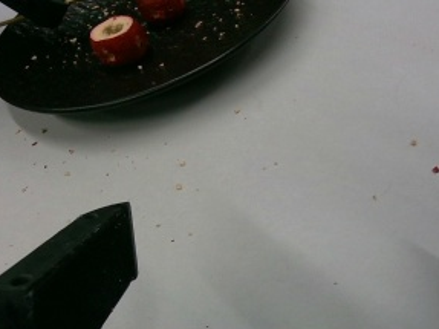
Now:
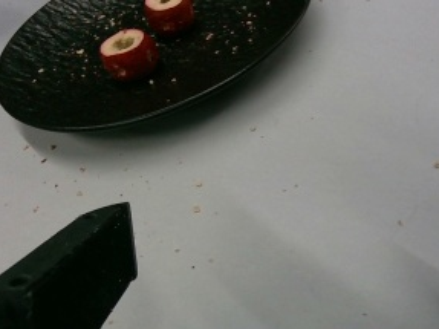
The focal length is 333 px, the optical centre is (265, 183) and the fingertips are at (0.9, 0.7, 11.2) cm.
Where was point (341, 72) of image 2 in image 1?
[325, 57]
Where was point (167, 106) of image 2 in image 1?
[153, 87]
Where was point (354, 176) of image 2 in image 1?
[334, 154]
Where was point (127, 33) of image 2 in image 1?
[116, 19]
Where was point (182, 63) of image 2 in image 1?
[171, 49]
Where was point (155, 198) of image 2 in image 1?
[141, 177]
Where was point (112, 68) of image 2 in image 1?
[101, 53]
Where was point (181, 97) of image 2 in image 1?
[166, 79]
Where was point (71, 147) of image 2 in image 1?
[60, 131]
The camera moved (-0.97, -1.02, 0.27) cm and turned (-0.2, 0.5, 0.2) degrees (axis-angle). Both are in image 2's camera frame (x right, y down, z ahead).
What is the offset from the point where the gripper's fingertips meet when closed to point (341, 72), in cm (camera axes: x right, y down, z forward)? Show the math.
In image 1: (325, 57)
Lens distortion: small
Corrected for the turn = (325, 57) rotated by (0.2, -0.5, -0.2) degrees = (322, 56)
Parallax in x = 322 - 341 = -19 px
Pixels from centre = 322 - 265 = 57 px
Depth = (focal length * move right - pixels from centre * move ahead) / parallax = (333 * (-0.97) - 57 * 0.27) / (-19) = (-323.01 - 15.39) / (-19) = -338.4 / (-19) = 17.8 cm
Right of the camera = (x - centre x) * depth / focal length = (341 - 265) * 17.8 / 333 = 4.1 cm
Down from the camera = (y - centre y) * depth / focal length = (72 - 183) * 17.8 / 333 = -5.9 cm
From the fingertips = (right, down, depth) - fingertips = (4.1, -5.9, 17.8) - (0.9, 0.7, 11.2) = (3.2, -6.6, 6.6) cm
Would the fingertips close on that exact spot? no
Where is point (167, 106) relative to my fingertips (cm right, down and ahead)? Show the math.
In image 1: (153, 87)
Lens distortion: small
Corrected for the turn = (153, 87) rotated by (0.2, -0.5, -0.2) degrees = (149, 86)
Parallax in y = 86 - 106 = -20 px
Pixels from centre = 86 - 183 = -97 px
Depth = (focal length * move down - pixels from centre * move ahead) / parallax = (333 * (-1.02) - (-97) * 0.27) / (-20) = (-339.66 - (-26.19)) / (-20) = -313.47 / (-20) = 15.7 cm
Right of the camera = (x - centre x) * depth / focal length = (167 - 265) * 15.7 / 333 = -4.6 cm
Down from the camera = (y - centre y) * depth / focal length = (106 - 183) * 15.7 / 333 = -3.6 cm
From the fingertips = (right, down, depth) - fingertips = (-4.6, -3.6, 15.7) - (0.9, 0.7, 11.2) = (-5.5, -4.3, 4.5) cm
Would the fingertips close on that exact spot? no
